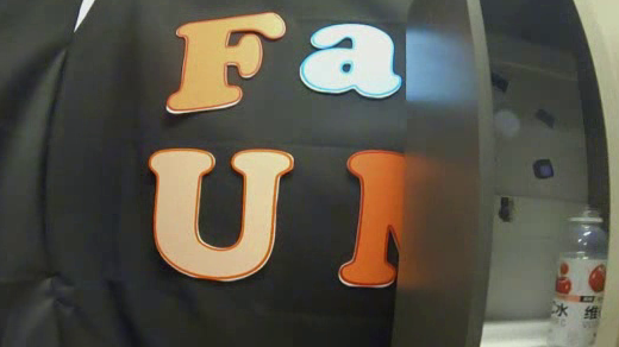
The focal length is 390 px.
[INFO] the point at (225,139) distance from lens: 0.807 m
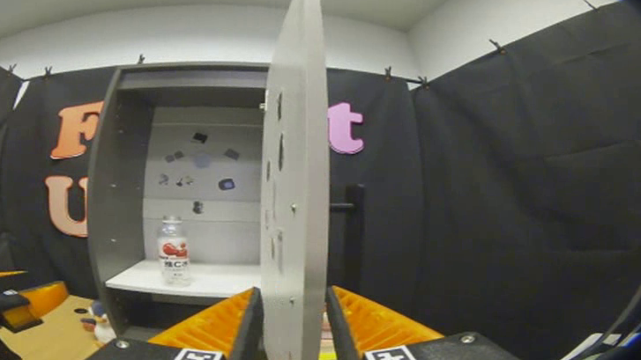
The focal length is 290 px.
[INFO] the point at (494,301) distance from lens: 0.811 m
